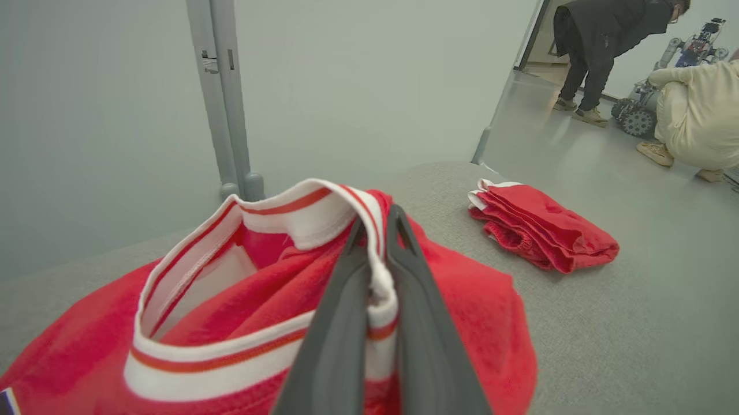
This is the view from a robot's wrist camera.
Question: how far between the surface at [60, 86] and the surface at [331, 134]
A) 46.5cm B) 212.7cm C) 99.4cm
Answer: A)

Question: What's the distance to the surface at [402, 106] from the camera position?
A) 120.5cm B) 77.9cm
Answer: B)

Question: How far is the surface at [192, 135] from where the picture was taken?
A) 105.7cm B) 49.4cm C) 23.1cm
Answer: B)

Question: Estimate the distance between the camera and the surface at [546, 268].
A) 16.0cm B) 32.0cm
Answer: B)

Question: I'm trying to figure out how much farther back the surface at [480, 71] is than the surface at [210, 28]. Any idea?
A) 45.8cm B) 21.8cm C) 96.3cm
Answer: A)

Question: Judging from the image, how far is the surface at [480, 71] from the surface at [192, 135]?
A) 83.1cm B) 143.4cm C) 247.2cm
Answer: A)

